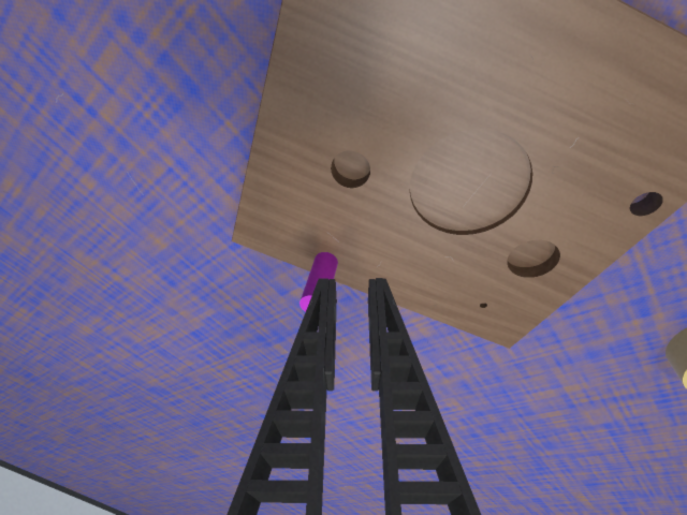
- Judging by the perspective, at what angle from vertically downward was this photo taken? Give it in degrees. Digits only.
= 40
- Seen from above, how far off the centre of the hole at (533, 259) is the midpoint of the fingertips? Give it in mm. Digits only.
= 89
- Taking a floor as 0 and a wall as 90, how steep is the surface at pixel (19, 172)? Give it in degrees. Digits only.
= 0
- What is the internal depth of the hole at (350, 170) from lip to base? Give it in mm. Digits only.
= 9
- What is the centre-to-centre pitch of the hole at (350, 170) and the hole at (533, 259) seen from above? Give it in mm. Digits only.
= 104
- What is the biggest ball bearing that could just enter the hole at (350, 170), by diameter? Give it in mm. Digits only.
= 19
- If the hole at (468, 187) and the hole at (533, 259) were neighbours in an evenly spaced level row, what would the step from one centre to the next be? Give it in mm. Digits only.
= 55
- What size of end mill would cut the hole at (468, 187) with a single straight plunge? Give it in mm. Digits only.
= 53
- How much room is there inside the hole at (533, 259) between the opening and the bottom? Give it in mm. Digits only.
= 8
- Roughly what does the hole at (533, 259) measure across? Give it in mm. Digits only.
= 25
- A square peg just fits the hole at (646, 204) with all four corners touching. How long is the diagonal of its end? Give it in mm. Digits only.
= 12
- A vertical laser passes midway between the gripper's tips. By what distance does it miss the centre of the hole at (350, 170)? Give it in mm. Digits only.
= 20
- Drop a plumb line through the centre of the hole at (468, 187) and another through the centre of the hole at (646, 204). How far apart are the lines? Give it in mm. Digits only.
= 76
